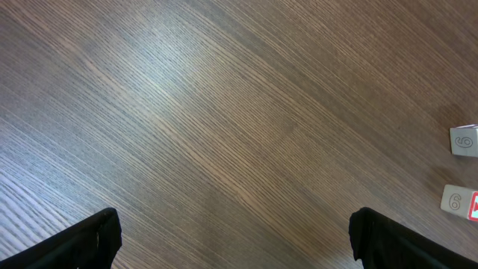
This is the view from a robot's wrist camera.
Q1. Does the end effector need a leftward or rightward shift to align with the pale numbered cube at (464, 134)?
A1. right

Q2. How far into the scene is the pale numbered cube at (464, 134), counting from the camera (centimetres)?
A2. about 25.5 cm

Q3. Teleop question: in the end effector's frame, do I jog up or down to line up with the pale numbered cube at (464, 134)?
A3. down

